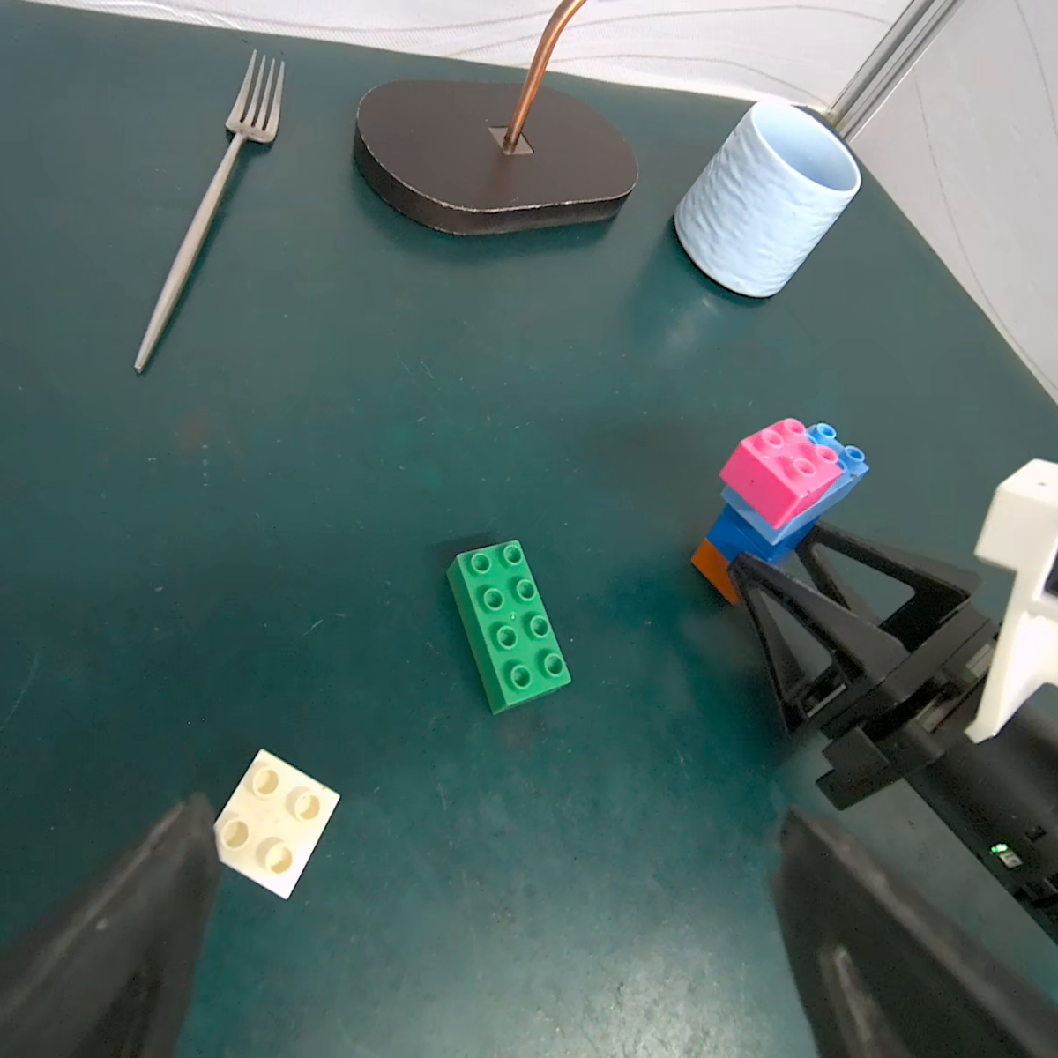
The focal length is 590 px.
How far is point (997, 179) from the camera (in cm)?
57.1
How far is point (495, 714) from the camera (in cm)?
24.8
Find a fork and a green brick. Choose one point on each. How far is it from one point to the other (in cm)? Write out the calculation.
Fork: at (256, 112), depth ≈ 35.6 cm
Green brick: at (509, 629), depth ≈ 24.5 cm
Difference across the image ≈ 31.0 cm
Depth difference = 35.6 - 24.5 = 11.1 cm
Distance = √(difference across the image² + depth difference²) = √(31.0² + 11.1²) = 32.9 cm
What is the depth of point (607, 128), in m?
0.448
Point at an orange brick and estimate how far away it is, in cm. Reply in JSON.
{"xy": [709, 560], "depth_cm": 30.8}
